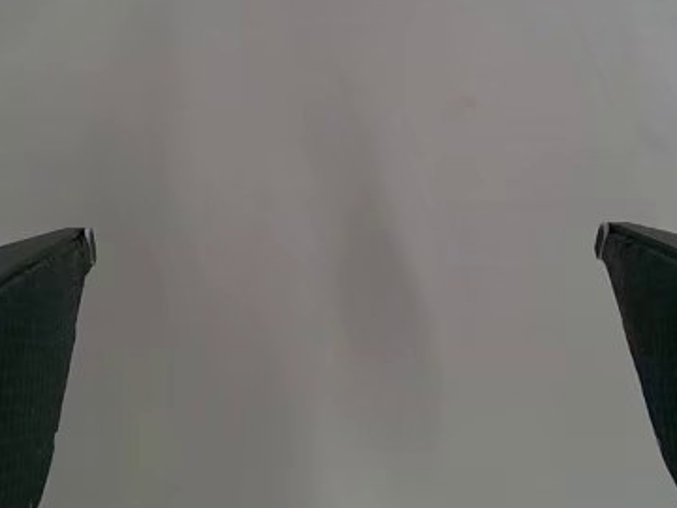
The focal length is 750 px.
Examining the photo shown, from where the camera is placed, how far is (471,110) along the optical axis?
22.5 cm

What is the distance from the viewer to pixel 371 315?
17.8 cm

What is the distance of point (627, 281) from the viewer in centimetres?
9.7

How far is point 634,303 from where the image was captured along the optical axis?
0.095m

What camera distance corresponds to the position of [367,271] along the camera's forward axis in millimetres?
187

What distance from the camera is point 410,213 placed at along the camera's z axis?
0.199 m

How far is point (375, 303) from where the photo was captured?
0.181 meters

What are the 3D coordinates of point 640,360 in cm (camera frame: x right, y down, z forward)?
(3.8, 1.3, 9.6)

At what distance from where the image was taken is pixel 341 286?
0.602ft

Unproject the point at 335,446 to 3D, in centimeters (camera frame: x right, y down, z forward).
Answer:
(-0.1, 3.9, 15.6)

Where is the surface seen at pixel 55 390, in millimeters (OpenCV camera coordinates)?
(-33, 16, 87)

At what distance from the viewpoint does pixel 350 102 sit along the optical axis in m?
0.219

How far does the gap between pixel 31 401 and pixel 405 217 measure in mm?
131
